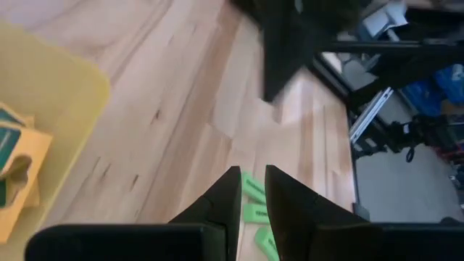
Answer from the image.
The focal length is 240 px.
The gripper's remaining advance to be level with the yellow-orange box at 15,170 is 3 cm.
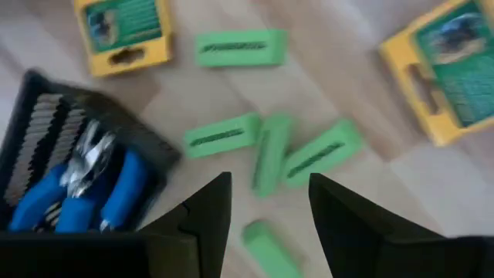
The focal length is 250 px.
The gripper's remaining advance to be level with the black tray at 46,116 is 8 cm.
